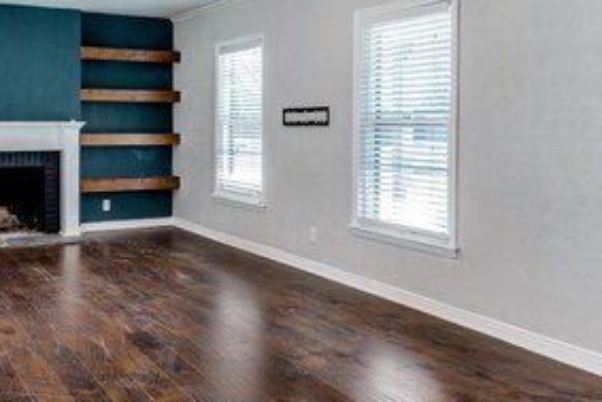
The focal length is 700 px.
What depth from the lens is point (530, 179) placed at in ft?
13.8

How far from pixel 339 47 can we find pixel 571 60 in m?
2.00

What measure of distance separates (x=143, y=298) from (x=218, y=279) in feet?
2.65

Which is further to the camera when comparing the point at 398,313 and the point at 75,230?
the point at 75,230

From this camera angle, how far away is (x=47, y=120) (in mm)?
7136

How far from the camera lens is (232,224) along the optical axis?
7123 mm

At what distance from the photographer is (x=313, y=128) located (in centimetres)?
592

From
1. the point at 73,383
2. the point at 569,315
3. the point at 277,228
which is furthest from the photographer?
the point at 277,228

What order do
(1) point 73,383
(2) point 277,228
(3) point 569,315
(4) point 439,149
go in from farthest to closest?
(2) point 277,228 → (4) point 439,149 → (3) point 569,315 → (1) point 73,383

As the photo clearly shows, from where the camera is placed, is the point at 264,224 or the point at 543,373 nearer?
the point at 543,373

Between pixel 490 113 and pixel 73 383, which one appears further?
pixel 490 113

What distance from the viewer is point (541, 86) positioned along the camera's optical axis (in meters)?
4.10

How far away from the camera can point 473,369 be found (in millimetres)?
3874

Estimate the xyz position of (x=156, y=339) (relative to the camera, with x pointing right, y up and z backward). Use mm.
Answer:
(-854, -797, -4096)

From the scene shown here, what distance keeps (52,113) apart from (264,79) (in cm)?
242

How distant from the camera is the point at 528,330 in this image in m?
4.27

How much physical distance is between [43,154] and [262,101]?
2470 mm

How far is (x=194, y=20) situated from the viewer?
25.0ft

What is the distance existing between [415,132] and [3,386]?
10.1 ft

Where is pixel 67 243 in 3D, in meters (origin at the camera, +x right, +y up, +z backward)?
(-2.40, -0.44, -6.98)

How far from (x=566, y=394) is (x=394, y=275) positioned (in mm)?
1716

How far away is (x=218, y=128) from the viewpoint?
7324 millimetres

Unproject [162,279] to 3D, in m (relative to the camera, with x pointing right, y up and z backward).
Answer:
(-1.11, -0.62, -5.56)
